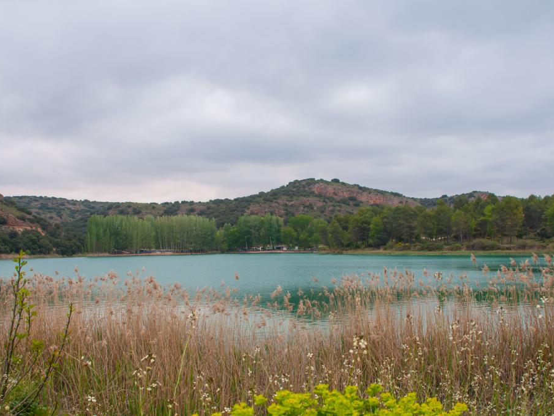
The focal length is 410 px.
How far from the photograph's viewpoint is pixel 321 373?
5.82 meters

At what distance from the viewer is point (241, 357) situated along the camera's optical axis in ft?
20.3

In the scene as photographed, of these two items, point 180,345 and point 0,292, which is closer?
point 180,345

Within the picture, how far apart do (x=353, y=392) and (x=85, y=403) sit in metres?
4.07

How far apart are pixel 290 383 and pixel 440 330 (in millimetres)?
2670

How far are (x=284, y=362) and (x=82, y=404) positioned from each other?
8.59 feet

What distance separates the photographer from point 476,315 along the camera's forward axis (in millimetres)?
7223

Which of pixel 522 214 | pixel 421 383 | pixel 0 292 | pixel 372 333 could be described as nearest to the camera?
pixel 421 383

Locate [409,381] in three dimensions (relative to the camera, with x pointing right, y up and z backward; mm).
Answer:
(1619, -2117, -4894)

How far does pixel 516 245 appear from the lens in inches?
2421

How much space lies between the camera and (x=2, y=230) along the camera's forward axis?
6756 cm

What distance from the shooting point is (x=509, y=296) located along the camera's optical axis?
1122 centimetres

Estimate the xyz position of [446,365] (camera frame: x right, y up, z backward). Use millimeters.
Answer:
(2361, -2192, -5538)

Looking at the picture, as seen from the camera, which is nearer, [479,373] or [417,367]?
[479,373]

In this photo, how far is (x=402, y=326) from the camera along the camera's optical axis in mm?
6680

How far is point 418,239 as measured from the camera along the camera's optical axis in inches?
3090

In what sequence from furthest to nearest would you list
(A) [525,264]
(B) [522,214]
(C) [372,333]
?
(B) [522,214] > (A) [525,264] > (C) [372,333]

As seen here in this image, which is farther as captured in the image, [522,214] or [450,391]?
[522,214]

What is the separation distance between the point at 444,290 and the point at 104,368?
6010mm

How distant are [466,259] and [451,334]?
171 feet

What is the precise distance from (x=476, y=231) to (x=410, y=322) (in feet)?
248

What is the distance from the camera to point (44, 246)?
248 feet

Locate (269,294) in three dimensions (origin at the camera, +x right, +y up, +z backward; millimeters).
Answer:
(-334, -4424, -20673)
